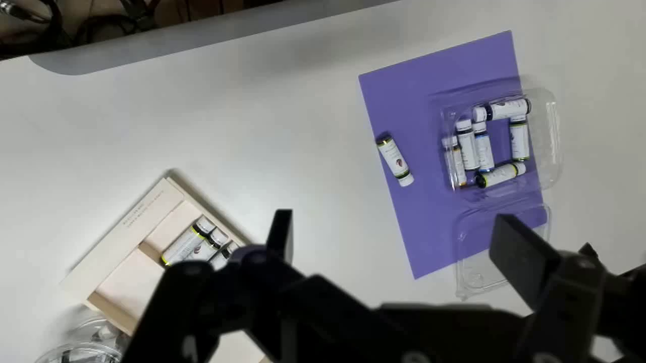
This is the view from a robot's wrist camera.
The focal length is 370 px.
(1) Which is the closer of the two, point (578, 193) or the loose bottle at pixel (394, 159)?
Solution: The loose bottle at pixel (394, 159).
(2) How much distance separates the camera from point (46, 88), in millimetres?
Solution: 433 millimetres.
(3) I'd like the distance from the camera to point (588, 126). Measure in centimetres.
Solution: 63.0 centimetres.
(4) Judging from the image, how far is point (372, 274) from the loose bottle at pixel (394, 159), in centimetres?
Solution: 18.2 centimetres.
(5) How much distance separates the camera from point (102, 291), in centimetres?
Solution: 47.9 centimetres.
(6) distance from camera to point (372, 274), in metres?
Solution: 0.570 metres.
